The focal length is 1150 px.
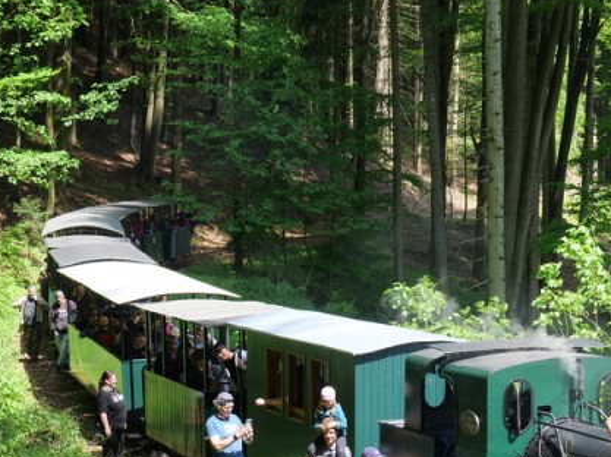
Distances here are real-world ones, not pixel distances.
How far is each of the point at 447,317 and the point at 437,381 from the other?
27.2 feet

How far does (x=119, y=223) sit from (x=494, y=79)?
47.1ft

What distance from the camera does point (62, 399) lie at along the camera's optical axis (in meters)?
21.3

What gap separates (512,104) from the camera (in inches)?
794

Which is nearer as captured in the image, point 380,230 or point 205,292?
point 205,292

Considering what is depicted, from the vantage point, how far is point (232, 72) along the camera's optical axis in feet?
104

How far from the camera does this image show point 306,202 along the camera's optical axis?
2917 cm

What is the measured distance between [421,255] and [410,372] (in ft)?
81.9

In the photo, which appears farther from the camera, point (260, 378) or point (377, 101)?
point (377, 101)

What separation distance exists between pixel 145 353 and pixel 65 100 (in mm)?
10985

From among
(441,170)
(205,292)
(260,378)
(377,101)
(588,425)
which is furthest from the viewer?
(377,101)

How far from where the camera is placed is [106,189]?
129ft

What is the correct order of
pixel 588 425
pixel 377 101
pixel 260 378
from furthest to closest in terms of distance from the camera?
1. pixel 377 101
2. pixel 260 378
3. pixel 588 425

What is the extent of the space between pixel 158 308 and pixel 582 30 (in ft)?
52.8

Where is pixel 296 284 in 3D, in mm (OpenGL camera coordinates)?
(-220, -1486, -30055)

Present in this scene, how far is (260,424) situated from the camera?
1445 cm

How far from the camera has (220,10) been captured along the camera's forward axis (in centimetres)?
3063

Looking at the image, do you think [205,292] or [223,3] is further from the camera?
[223,3]

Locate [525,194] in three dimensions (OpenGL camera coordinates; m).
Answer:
(4.12, 0.64, -21.44)

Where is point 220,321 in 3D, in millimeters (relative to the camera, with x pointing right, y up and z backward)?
(-1138, -1260, -15513)

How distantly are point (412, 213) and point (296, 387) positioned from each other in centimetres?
3017

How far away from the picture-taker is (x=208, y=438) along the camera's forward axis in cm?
1268

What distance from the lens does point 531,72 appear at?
25526 millimetres
